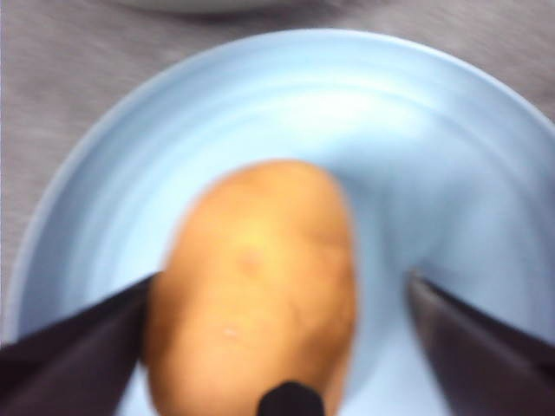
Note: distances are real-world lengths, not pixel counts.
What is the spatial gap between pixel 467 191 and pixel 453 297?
51 millimetres

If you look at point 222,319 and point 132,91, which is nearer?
point 222,319

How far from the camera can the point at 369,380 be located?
141 millimetres

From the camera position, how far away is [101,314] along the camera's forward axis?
97 millimetres

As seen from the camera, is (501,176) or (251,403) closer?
(251,403)

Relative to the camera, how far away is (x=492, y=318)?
0.325 feet

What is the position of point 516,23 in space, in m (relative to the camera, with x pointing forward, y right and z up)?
(0.161, 0.095, 0.075)

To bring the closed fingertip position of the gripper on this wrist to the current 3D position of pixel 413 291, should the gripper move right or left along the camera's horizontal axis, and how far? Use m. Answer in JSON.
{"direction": "right", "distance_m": 0.039}

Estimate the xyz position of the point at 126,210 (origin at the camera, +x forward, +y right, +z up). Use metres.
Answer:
(0.155, -0.062, -0.001)

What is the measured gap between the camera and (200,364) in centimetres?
8.9

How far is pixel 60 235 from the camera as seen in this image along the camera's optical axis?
0.480 ft

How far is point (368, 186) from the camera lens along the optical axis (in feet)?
0.494

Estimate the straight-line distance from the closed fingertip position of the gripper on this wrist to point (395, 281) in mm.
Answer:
43

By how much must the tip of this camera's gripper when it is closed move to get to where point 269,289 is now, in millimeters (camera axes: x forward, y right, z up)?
(-45, -3, 7)

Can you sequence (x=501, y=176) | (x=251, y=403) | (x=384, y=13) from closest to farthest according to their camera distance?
1. (x=251, y=403)
2. (x=501, y=176)
3. (x=384, y=13)

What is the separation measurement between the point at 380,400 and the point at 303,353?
0.228 feet

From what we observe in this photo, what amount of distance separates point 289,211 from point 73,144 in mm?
123

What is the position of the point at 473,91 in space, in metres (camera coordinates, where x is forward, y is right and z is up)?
(0.137, 0.066, 0.040)

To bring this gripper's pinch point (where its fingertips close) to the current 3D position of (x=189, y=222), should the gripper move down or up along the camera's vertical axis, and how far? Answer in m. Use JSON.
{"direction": "up", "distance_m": 0.022}

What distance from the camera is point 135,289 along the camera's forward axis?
0.112 meters

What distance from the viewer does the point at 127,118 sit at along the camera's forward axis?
14.7 cm

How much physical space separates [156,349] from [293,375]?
0.114 ft

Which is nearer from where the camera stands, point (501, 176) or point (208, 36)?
point (501, 176)

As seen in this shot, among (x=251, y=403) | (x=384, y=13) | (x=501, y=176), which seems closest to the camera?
(x=251, y=403)

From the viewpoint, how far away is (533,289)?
5.44 inches

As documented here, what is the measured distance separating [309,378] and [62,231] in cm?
11.0

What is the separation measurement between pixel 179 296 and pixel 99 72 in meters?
0.127
